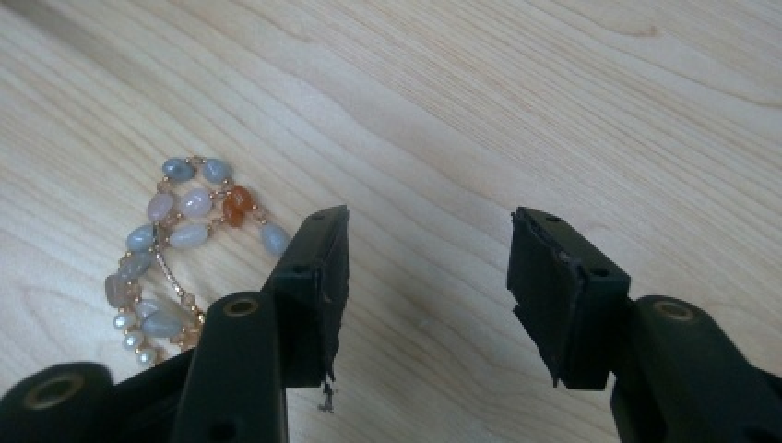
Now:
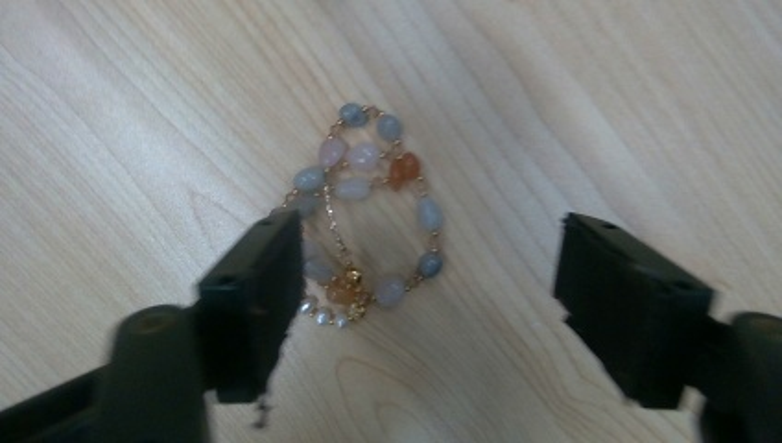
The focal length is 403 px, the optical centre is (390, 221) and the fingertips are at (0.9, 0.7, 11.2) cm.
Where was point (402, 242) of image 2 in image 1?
[258, 277]
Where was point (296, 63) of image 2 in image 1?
[118, 141]
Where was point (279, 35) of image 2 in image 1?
[98, 122]
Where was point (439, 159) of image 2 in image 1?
[277, 188]
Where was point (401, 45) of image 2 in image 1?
[215, 100]
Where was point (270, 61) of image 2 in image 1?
[92, 145]
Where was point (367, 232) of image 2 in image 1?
[216, 275]
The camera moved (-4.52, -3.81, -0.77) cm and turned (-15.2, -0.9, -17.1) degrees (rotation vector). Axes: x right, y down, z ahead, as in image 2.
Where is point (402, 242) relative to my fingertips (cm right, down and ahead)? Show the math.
Same point in image 1: (258, 277)
Lens distortion: small
Corrected for the turn = (258, 277) rotated by (15.2, 0.9, 17.1) degrees = (269, 130)
Shift in x = 269 - 402 = -133 px
Pixels from centre = 269 - 390 = -121 px
Depth = (focal length * move right - pixels from centre * move ahead) / shift = (403 * (-4.52) - (-121) * (-0.77)) / (-133) = (-1821.56 - 93.17) / (-133) = -1914.73 / (-133) = 14.4 cm
Right of the camera = (x - centre x) * depth / focal length = (402 - 390) * 14.4 / 403 = 0.4 cm
Down from the camera = (y - centre y) * depth / focal length = (242 - 221) * 14.4 / 403 = 0.8 cm
From the fingertips = (right, down, depth) - fingertips = (0.4, 0.8, 14.4) - (0.9, 0.7, 11.2) = (-0.5, 0.1, 3.2) cm
Would the fingertips close on that exact spot? no
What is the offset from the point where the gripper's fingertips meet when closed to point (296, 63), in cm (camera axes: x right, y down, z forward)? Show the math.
Same point in image 1: (118, 141)
Lens distortion: small
Corrected for the turn = (118, 141) rotated by (15.2, 0.9, 17.1) degrees = (150, -65)
Shift in x = 150 - 296 = -146 px
Pixels from centre = 150 - 390 = -240 px
Depth = (focal length * move right - pixels from centre * move ahead) / shift = (403 * (-4.52) - (-240) * (-0.77)) / (-146) = (-1821.56 - 184.8) / (-146) = -2006.36 / (-146) = 13.7 cm
Right of the camera = (x - centre x) * depth / focal length = (296 - 390) * 13.7 / 403 = -3.2 cm
Down from the camera = (y - centre y) * depth / focal length = (63 - 221) * 13.7 / 403 = -5.4 cm
From the fingertips = (right, down, depth) - fingertips = (-3.2, -5.4, 13.7) - (0.9, 0.7, 11.2) = (-4.1, -6.1, 2.5) cm
Would the fingertips close on that exact spot? no
